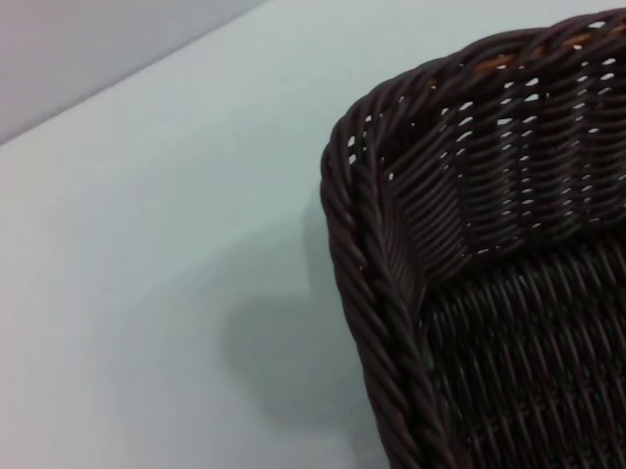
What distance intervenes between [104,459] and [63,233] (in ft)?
0.378

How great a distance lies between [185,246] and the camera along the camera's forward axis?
0.347 meters

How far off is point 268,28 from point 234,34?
0.019 meters

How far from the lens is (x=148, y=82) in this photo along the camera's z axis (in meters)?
0.393

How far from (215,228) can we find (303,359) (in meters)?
0.078

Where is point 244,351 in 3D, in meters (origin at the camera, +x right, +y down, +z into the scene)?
(-0.030, 0.051, 0.320)

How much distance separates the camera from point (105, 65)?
37.6 cm

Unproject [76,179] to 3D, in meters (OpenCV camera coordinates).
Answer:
(-0.121, -0.029, 0.373)

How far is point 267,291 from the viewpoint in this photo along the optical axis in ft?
1.087

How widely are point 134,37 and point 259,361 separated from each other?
17.8cm

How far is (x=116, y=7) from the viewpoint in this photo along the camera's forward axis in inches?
13.88

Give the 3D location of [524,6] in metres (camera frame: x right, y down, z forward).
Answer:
(0.105, -0.114, 0.377)

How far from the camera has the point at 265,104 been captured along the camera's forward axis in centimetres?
37.6

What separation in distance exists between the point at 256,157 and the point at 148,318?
0.095m

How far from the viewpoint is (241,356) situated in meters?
0.320

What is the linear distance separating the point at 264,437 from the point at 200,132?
0.159m

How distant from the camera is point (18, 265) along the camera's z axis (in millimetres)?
356

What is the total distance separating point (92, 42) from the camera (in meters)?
0.361
